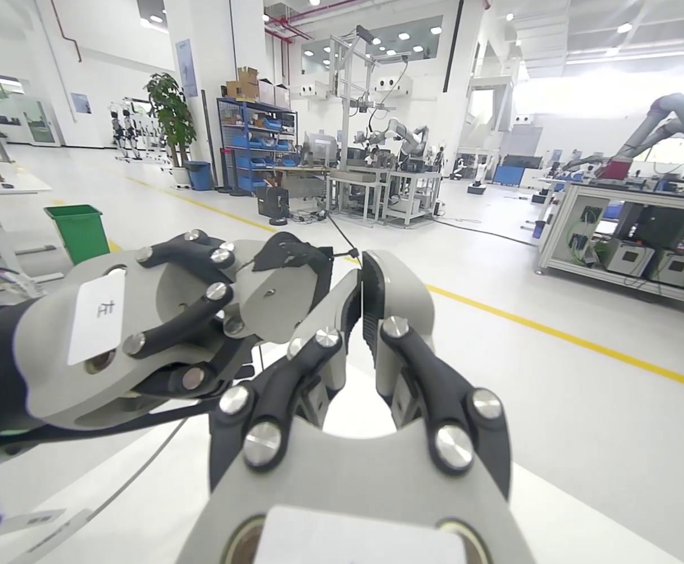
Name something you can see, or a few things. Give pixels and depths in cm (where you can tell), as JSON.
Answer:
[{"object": "strip", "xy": [342, 233]}, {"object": "green bin", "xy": [79, 231], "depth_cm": 202.0}]

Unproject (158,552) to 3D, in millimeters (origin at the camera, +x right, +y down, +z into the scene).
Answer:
(-180, 267, 281)

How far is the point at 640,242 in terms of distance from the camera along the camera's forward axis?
2.054m

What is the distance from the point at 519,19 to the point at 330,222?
18.396ft

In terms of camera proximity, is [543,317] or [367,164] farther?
[367,164]

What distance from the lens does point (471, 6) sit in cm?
435.1

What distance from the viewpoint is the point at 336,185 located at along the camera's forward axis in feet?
13.128

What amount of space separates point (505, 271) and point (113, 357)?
299.0 cm

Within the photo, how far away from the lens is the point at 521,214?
4603mm

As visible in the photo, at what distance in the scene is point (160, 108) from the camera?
13.129ft

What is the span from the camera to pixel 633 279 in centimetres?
204.7

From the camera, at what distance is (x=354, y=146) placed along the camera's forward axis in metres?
4.049

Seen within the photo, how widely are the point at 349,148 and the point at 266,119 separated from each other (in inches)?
58.95

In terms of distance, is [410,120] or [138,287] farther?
[410,120]

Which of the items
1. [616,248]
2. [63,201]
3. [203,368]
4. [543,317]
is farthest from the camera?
[63,201]

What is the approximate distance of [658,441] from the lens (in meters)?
1.024

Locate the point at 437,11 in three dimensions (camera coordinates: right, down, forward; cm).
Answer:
(192.0, -544.5, 459.9)

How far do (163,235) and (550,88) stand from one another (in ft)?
24.626
